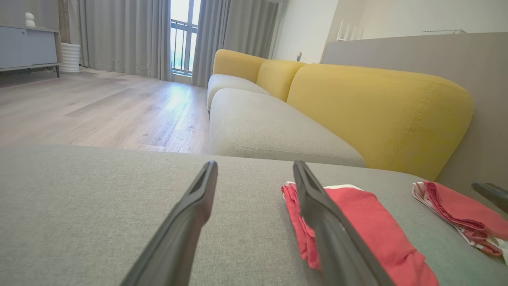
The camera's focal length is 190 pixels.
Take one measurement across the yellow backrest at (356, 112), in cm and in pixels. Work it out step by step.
True size ~ 110.7 cm
Opposite edges: (287, 98), (463, 134)
Size in the image = sqrt((463 - 287)**2 + (134 - 98)**2) = 180 px
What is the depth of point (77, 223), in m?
0.195
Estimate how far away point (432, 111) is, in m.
0.625
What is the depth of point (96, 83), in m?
2.170
